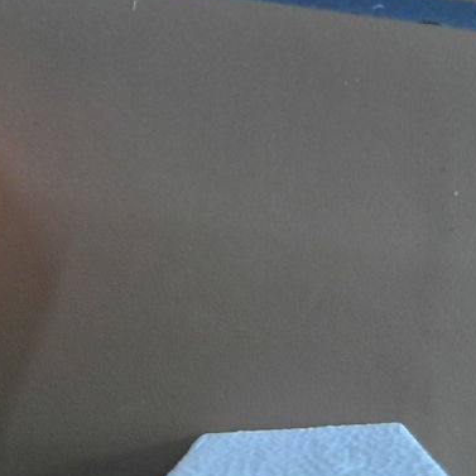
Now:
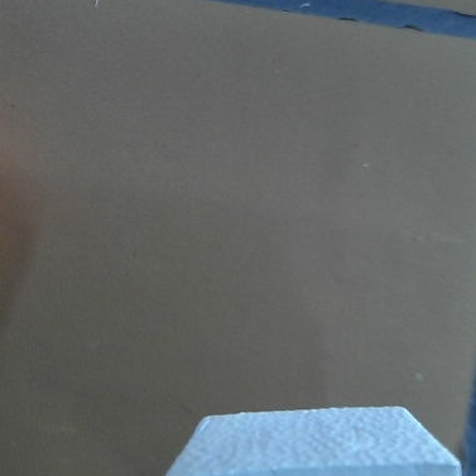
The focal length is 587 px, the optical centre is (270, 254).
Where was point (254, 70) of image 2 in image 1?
[319, 81]
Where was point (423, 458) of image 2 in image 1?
moved
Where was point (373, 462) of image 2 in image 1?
moved
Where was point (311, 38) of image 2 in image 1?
[385, 44]
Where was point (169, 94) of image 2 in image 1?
[219, 109]
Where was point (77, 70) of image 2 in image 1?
[111, 82]
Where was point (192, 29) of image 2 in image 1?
[246, 35]
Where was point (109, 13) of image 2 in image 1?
[149, 17]
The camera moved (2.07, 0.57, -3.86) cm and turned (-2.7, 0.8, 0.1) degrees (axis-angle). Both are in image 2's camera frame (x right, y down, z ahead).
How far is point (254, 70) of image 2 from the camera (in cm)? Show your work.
In image 1: (319, 81)
Lens distortion: small
With the camera's turn undone = (319, 81) rotated by (2.7, -0.8, -0.1) degrees = (311, 51)
Shift in x = 311 - 254 = 57 px
Pixels from centre = 311 - 270 = 41 px
Depth = (focal length * move right - pixels from centre * move ahead) / shift = (587 * 2.07 - 41 * (-3.86)) / 57 = (1215.09 - (-158.26)) / 57 = 1373.35 / 57 = 24.1 cm
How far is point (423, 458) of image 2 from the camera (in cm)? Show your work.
In image 1: it moved, so can't triangulate
Depth by eye: about 11.5 cm
